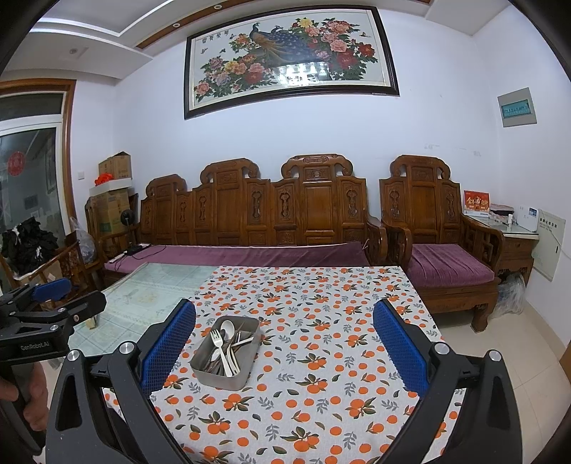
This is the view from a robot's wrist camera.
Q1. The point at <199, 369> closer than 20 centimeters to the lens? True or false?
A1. false

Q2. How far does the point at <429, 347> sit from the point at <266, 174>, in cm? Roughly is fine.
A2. Looks like 169 centimeters.

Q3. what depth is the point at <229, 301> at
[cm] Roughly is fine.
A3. 74 centimeters from the camera.

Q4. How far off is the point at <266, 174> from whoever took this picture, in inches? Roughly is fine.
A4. Its depth is about 65 inches.

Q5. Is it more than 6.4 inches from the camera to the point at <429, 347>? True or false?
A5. false

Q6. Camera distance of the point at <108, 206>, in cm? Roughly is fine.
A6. 160 centimeters from the camera.

